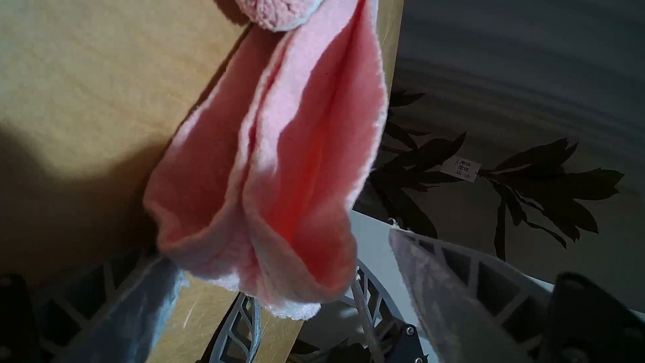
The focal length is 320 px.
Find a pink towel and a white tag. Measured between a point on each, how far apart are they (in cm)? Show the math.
Pink towel: pixel (254, 187), depth ≈ 9.3 cm
White tag: pixel (456, 166), depth ≈ 112.5 cm
Difference across the image ≈ 59.3 cm
Depth difference = 112.5 - 9.3 = 103.2 cm
Distance = √(difference across the image² + depth difference²) = √(59.3² + 103.2²) = 119.0 cm
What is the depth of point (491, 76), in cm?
104.0
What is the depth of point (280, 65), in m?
0.11
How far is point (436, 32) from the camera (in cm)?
99.2
